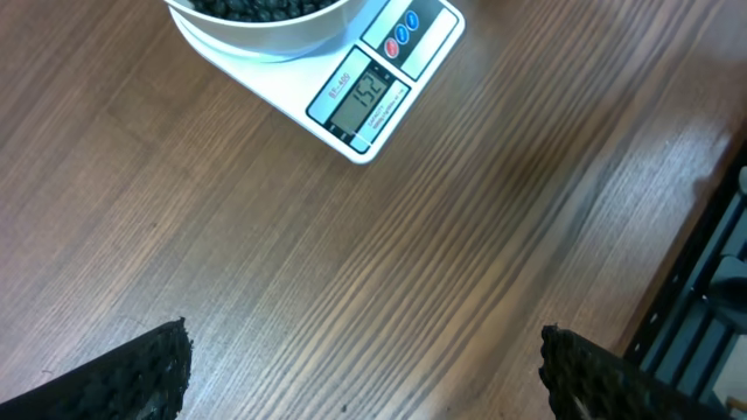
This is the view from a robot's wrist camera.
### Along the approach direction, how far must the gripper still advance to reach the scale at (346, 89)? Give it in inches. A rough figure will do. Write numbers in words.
nine inches

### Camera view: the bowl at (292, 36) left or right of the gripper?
left

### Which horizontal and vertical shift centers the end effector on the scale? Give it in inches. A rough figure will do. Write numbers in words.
left by one inch, up by one inch

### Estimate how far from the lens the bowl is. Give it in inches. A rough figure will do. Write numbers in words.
eight inches

